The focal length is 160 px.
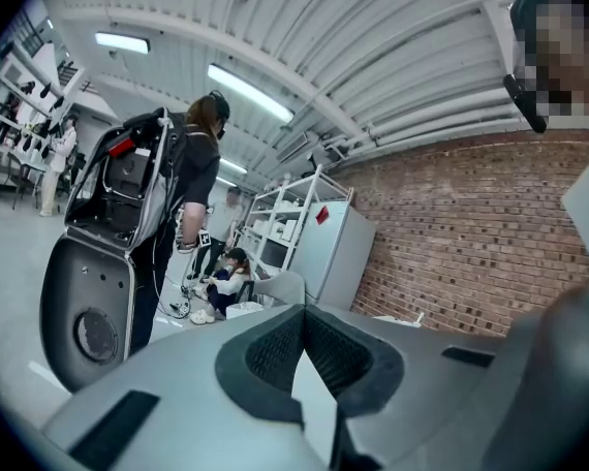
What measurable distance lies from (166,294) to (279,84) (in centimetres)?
298.6

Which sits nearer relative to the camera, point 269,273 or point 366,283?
point 366,283

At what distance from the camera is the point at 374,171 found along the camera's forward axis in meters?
1.87

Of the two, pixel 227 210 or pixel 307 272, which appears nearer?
pixel 307 272

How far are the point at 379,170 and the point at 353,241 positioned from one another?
116.1 cm

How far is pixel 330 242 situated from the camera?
1.28 meters

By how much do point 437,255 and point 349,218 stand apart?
2.716 ft

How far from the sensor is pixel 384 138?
149.6 cm

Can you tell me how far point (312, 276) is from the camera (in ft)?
4.34

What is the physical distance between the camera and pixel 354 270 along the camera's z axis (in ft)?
4.67

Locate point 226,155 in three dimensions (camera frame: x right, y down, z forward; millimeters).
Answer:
(-2198, -2549, 4472)

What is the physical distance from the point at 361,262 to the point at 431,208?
0.86m

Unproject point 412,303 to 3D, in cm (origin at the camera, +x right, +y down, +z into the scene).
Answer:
(98.6, 58.5, 106.4)

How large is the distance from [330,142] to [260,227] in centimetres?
194.2

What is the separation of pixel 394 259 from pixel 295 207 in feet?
4.50

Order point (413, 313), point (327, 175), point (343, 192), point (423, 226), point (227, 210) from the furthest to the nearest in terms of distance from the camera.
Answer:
1. point (327, 175)
2. point (227, 210)
3. point (343, 192)
4. point (423, 226)
5. point (413, 313)

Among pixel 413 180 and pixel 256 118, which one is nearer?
pixel 413 180

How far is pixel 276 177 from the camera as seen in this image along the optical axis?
16.400 feet

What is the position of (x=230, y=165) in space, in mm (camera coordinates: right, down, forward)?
(-1892, -2040, 4205)

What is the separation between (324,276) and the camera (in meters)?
1.23

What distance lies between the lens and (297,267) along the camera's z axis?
1554 mm

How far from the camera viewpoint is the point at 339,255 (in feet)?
4.21

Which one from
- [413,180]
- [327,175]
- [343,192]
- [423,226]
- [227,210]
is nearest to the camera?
[423,226]
